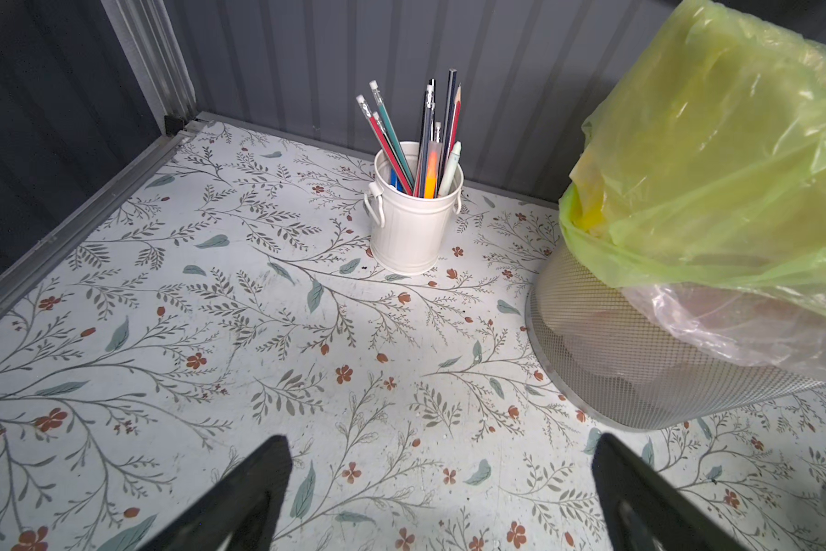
Project the fingertip-to-yellow-green bag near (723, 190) vector onto the approach axis: how long is it? Tell me briefly. Answer: 0.086 metres forward.
how much do we translate the arm in the plane perpendicular to the gripper's axis to target the yellow-green bag
Tell me briefly. Answer: Roughly 0.135 metres right and 0.055 metres up.
